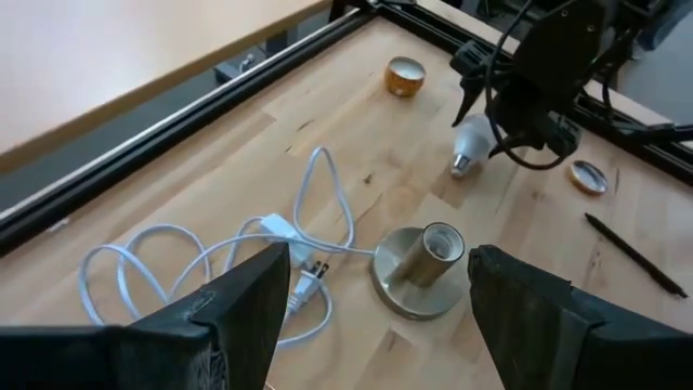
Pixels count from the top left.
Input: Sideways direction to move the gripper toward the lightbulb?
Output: right
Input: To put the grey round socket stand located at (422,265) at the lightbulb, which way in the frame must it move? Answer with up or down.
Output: up
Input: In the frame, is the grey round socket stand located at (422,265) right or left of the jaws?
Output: right
